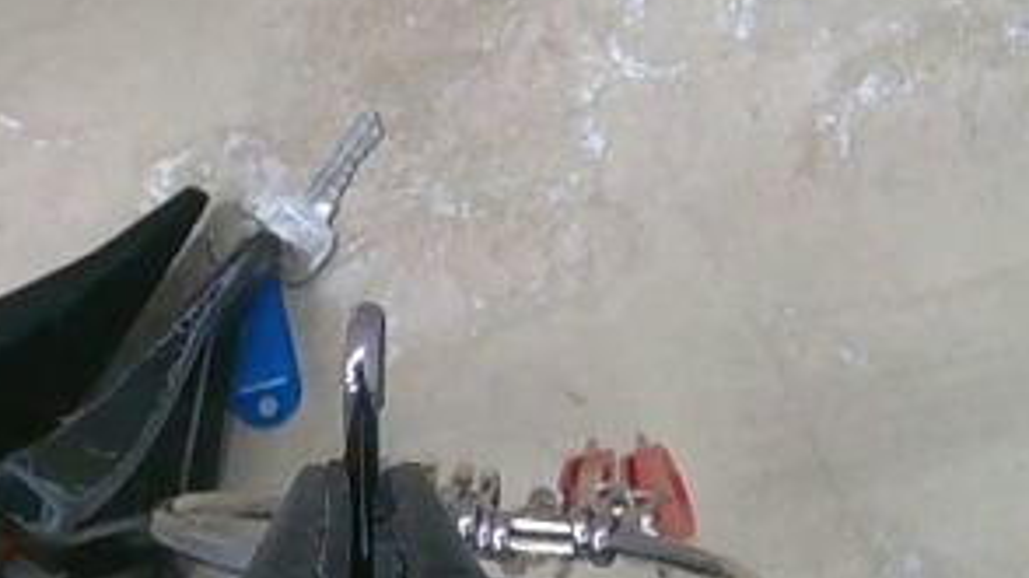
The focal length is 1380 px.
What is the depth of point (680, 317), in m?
0.365
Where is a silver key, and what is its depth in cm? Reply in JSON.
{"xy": [306, 232], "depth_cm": 39.7}
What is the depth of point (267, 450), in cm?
39.5
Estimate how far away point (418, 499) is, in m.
0.129
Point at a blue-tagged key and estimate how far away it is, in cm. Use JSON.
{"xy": [267, 397], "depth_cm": 39.1}
